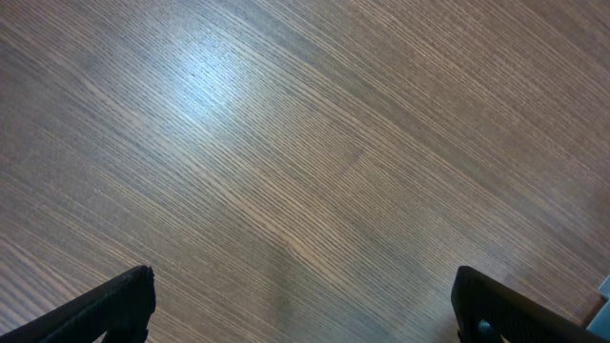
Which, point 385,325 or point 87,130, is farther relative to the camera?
point 385,325

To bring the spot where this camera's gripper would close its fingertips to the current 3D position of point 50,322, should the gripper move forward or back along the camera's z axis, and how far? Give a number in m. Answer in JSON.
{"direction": "back", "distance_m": 0.034}

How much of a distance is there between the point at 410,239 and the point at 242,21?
0.717ft

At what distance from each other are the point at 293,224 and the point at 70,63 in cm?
21.0

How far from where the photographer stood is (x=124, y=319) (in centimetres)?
8.1

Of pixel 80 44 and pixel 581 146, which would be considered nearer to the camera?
pixel 80 44

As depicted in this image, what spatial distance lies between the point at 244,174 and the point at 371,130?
0.349 feet

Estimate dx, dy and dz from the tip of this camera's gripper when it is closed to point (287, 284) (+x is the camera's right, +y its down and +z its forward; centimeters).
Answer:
(-1.4, 5.6, 15.4)

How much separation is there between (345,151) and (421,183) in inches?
2.68

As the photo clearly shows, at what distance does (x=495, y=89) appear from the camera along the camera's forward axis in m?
0.252

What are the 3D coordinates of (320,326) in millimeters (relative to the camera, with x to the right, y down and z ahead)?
(12, 126, 252)

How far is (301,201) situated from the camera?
24.6 cm

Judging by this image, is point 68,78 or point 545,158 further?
point 545,158

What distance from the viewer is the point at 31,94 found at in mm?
231

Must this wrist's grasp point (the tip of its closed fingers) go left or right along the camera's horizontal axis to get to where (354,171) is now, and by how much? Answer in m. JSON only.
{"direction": "right", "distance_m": 0.039}

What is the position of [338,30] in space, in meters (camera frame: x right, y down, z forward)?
(0.026, -0.112, 0.242)

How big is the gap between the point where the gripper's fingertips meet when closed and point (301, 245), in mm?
155

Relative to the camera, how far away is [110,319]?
75mm

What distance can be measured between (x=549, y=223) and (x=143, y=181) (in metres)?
0.335

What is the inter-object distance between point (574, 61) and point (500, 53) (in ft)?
0.210

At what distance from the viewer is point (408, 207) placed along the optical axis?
0.252m

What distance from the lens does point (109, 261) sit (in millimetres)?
240

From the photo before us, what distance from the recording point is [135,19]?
0.233m

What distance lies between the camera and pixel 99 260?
239mm

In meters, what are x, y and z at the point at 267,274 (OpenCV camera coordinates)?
(-0.031, 0.082, 0.248)
